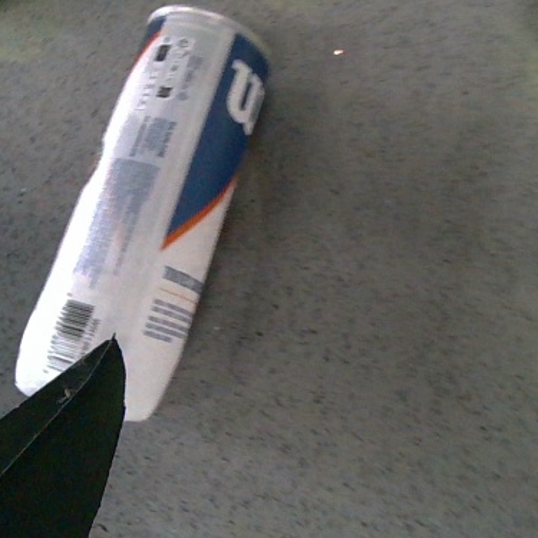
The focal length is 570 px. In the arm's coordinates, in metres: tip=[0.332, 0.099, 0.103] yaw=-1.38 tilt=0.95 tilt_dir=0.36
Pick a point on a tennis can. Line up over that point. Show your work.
Tennis can: at (155, 203)
Spot straight below the gripper: (408, 435)
Gap right in the image ≈ -0.113 m
Gap up in the image ≈ 0.101 m
Image right, in the arm's axes = (cos(yaw), sin(yaw)) = (cos(-1.38), sin(-1.38)) = (0.190, -0.982)
Image up, in the arm's axes = (-sin(yaw), cos(yaw)) = (0.982, 0.190)
Move = gap right × image right + gap up × image up = -0.113 × (0.190, -0.982) + 0.101 × (0.982, 0.190) = (0.078, 0.130) m
New position = tip + move = (0.332, 0.099) + (0.078, 0.130) = (0.410, 0.229) m
Length of the move = √(0.078² + 0.130²) = 0.152 m
Lined up before the move (within 0.02 m)? 0.152 ≥ 0.02, so no
